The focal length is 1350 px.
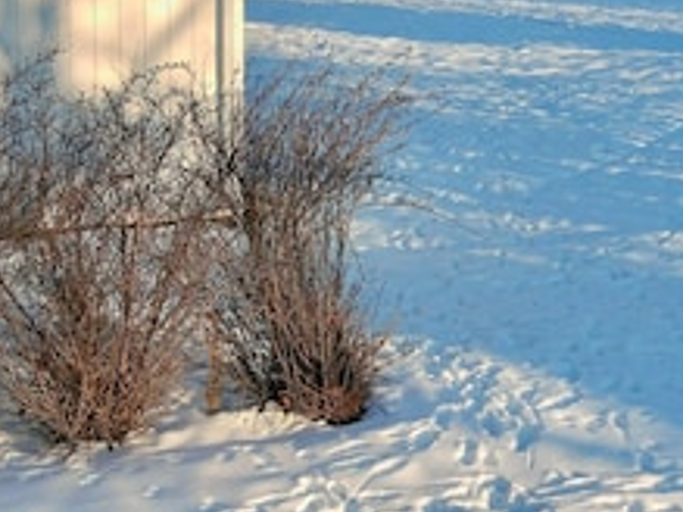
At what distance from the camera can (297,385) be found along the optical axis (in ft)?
19.8

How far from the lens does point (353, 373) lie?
6.14m

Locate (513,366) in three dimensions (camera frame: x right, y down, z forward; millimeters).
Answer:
(853, 547, 6800)

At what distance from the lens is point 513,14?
2020 centimetres

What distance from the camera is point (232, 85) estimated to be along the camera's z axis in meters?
8.98

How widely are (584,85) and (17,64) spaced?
7.36 m

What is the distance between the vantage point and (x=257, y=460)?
5575mm

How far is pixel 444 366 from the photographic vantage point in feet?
22.3

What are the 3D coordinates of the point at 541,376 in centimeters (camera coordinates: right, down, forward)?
(97, 58, 667)

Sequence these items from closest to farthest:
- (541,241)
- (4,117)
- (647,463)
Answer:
1. (647,463)
2. (4,117)
3. (541,241)

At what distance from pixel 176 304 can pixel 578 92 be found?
9.03m

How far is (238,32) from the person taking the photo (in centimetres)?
894

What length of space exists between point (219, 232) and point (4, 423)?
4.14 feet

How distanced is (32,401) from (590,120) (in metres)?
8.09

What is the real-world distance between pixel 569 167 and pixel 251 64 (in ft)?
19.9

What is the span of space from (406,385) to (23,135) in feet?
8.67

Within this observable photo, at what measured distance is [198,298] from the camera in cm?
578

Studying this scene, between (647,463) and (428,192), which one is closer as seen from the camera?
(647,463)

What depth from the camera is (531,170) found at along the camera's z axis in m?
10.9

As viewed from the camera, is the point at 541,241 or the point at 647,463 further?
the point at 541,241

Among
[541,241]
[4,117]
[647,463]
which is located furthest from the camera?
[541,241]

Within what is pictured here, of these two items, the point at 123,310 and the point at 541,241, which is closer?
the point at 123,310

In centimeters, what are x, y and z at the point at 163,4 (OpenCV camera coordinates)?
(-117, -165, 874)
